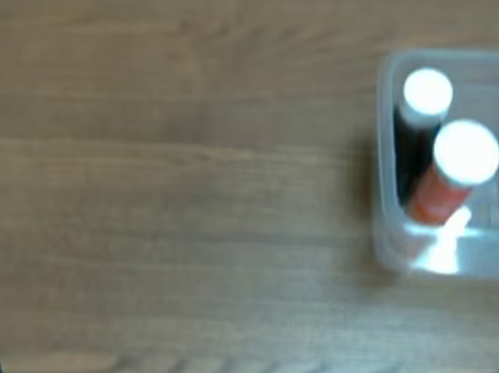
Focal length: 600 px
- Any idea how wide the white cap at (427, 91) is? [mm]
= 30
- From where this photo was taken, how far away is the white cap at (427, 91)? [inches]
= 14.0
